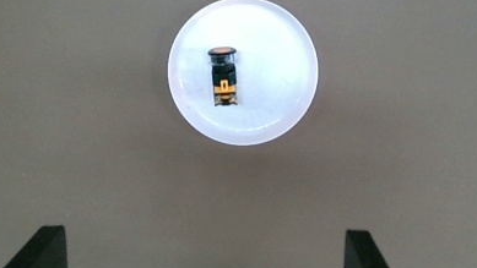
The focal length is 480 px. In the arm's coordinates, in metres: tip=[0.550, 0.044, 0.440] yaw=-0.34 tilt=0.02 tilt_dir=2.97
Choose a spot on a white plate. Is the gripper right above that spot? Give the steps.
White plate: at (277, 72)
Spot straight below the gripper: (236, 77)
Gap right in the picture ~ 0.052 m
Gap up in the picture ~ 0.003 m
Picture right, in the arm's axes = (cos(yaw), sin(yaw)) = (cos(-0.34), sin(-0.34)) = (0.943, -0.333)
Picture up, in the arm's axes = (-sin(yaw), cos(yaw)) = (0.333, 0.943)
Move = gap right * picture right + gap up * picture up = 0.052 * (0.943, -0.333) + 0.003 * (0.333, 0.943) = (0.050, -0.014) m
New position = tip + move = (0.550, 0.044) + (0.050, -0.014) = (0.600, 0.030) m
Length of the move = sqrt(0.050**2 + (-0.014)**2) = 0.052 m
Lined up (within 0.02 m)? 0.052 >= 0.02, so no
